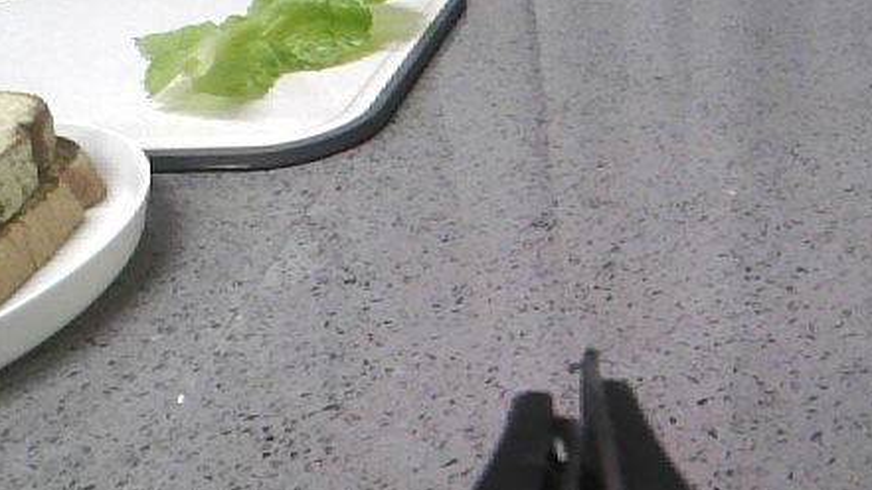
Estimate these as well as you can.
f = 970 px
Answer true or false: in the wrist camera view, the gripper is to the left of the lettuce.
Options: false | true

false

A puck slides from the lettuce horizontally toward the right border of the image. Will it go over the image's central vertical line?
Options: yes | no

yes

